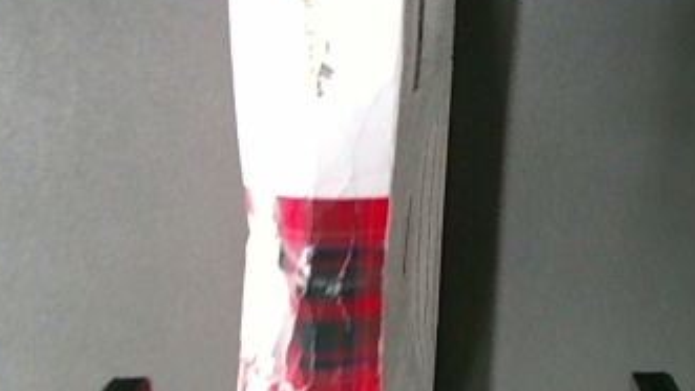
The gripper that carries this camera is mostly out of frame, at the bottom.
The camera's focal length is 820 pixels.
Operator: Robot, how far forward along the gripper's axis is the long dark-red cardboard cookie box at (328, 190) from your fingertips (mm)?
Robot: 17 millimetres
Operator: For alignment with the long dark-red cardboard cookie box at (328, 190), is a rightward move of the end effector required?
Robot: no
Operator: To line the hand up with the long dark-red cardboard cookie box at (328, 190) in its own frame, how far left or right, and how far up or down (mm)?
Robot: 13 millimetres left / 34 millimetres up
